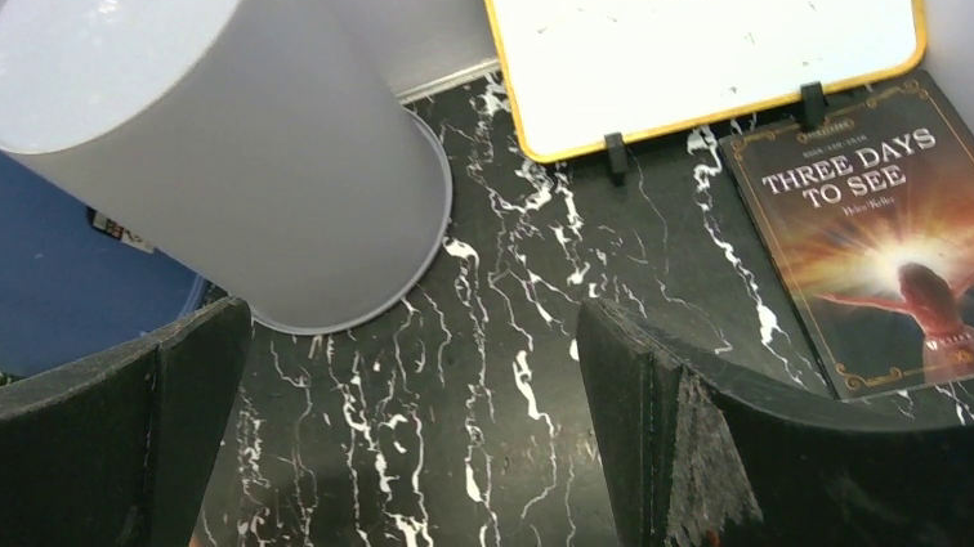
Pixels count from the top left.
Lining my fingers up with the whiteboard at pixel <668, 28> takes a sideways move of nineteen centimetres right.
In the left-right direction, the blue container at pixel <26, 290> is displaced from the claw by thirty centimetres left.
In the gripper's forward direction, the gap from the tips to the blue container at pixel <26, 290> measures sixteen centimetres.
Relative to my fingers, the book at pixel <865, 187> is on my right.
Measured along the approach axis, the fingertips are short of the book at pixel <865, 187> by twenty centimetres.
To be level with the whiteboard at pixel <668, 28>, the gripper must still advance thirty-two centimetres.
